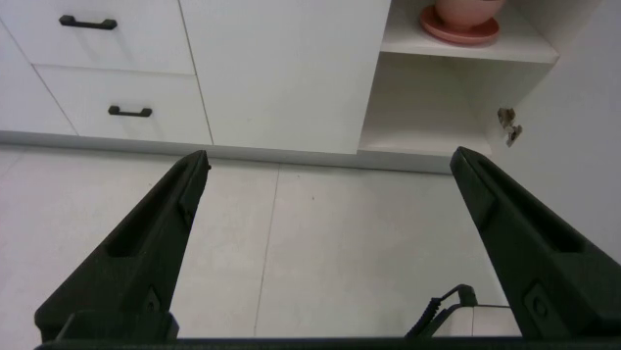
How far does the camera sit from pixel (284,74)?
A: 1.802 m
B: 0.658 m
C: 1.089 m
B: 0.658 m
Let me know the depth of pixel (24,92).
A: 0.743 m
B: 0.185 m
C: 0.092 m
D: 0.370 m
A: 0.743 m
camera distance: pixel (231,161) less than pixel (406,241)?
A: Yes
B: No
B: No
